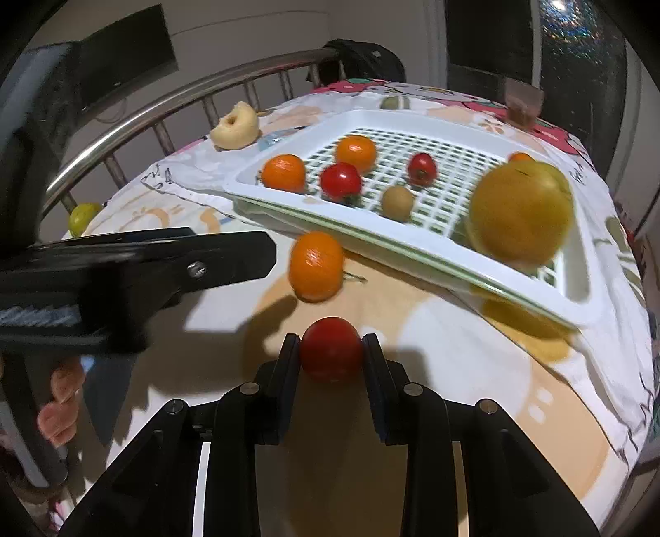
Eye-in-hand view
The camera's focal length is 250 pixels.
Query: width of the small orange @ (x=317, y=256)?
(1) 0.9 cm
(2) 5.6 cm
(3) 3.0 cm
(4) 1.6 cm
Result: (3) 3.0 cm
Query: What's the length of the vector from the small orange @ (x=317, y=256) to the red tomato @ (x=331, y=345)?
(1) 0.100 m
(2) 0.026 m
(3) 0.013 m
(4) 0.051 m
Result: (4) 0.051 m
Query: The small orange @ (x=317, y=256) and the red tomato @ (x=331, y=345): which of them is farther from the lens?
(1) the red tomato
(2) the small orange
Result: (2) the small orange
